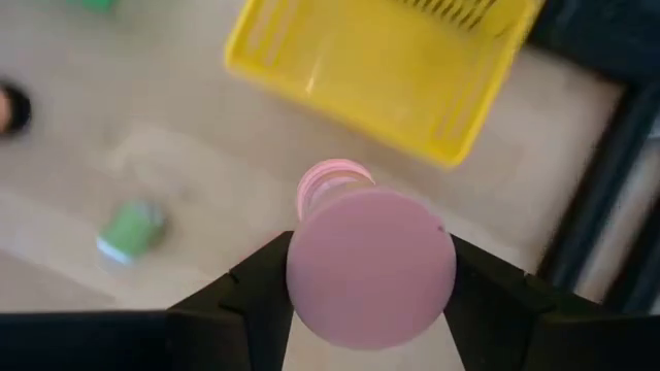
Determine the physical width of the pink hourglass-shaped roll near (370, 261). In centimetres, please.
around 4.3 cm
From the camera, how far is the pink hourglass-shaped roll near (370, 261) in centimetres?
around 8.3 cm
